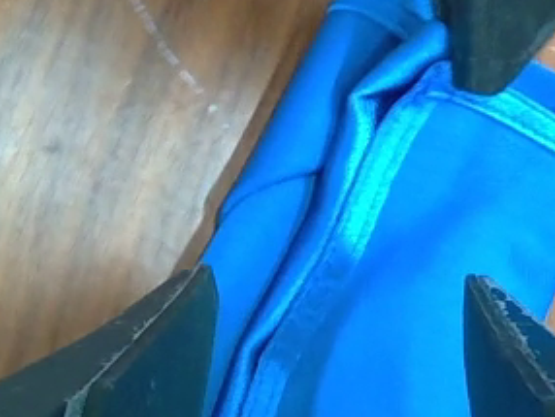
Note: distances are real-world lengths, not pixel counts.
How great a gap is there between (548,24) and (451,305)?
7.2 cm

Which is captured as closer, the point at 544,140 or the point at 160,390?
the point at 160,390

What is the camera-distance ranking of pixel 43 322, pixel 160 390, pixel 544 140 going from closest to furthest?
pixel 160 390
pixel 43 322
pixel 544 140

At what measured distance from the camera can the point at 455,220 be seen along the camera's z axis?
0.186 meters

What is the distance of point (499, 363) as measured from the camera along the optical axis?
0.106 m

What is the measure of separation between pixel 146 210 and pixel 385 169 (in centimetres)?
5.6

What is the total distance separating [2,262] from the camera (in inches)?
6.61

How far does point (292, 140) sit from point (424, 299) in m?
0.050

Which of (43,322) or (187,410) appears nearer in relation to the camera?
(187,410)

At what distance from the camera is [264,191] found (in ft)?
0.580

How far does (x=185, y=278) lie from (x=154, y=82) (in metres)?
0.058

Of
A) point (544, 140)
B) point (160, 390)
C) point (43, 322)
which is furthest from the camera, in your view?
point (544, 140)

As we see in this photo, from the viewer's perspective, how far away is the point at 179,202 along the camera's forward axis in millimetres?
181

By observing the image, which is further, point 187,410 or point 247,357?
point 247,357

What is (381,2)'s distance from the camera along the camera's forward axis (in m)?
0.186

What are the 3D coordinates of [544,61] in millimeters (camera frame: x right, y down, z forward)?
(81, -45, 220)

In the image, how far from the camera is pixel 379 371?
17.9 centimetres

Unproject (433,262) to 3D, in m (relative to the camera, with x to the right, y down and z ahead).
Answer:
(0.038, 0.013, 0.184)

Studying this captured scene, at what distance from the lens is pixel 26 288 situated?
0.169 metres

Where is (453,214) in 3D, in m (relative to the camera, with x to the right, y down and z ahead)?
(0.044, 0.001, 0.186)

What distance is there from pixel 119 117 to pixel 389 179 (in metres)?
0.064

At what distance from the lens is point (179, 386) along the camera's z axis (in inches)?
4.97

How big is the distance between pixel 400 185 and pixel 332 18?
0.147 feet
